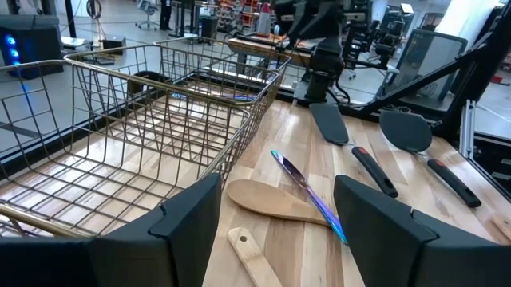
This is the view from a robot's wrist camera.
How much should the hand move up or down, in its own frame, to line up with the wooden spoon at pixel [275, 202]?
Down by 13.6 centimeters
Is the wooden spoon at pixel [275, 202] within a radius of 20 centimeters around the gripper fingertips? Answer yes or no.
No
